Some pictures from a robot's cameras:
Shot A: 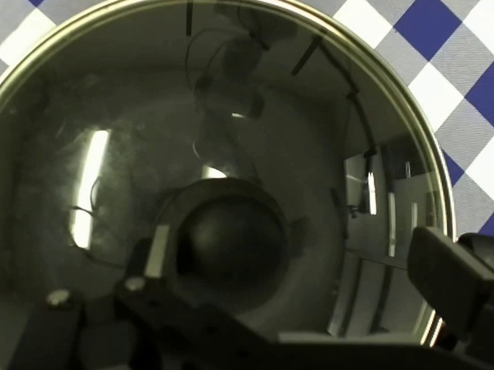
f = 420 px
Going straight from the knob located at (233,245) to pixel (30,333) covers 8.3 cm.
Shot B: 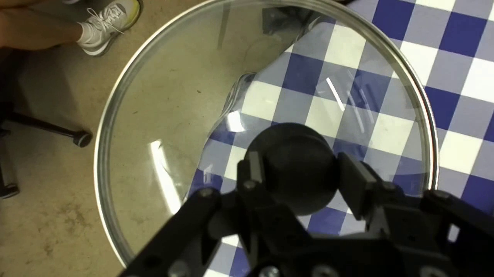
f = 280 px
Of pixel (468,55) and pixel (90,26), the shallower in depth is pixel (468,55).
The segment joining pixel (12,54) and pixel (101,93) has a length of 42.5 cm.
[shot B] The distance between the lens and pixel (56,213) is 128.7 cm.
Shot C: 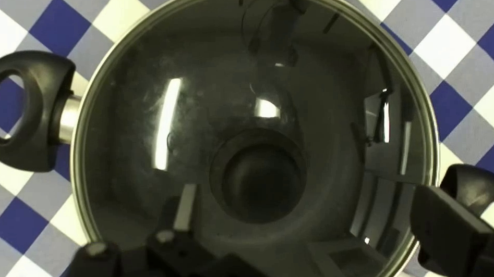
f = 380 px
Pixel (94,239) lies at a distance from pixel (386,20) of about 31.5 cm.
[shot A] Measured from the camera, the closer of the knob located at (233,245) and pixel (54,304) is pixel (54,304).
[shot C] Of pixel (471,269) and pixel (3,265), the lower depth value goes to pixel (471,269).
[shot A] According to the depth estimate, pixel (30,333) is 9.1 cm from the camera.
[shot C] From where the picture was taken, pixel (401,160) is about 28.4 cm away.
